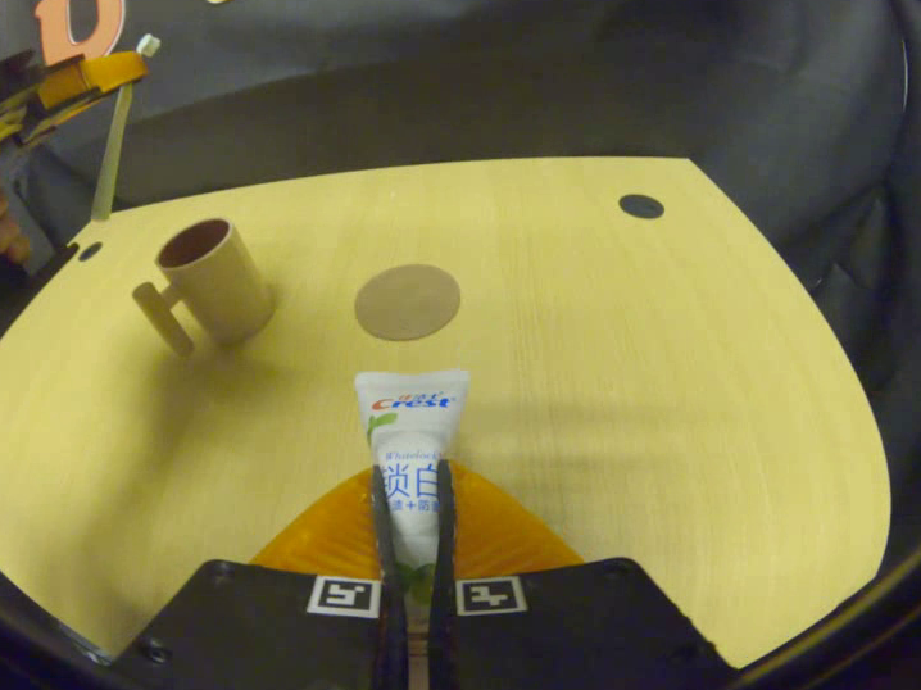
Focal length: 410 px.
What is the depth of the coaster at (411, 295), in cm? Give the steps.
True size ≈ 9.1 cm
Edges: (355, 302), (459, 302)
Size in the image = 459 - 355 = 104 px
Depth = focal length · true size / size in the image = 410 · 9.1 / 104 = 35.9 cm
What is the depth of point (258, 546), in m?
0.200
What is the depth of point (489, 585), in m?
0.060
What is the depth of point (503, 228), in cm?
41.1
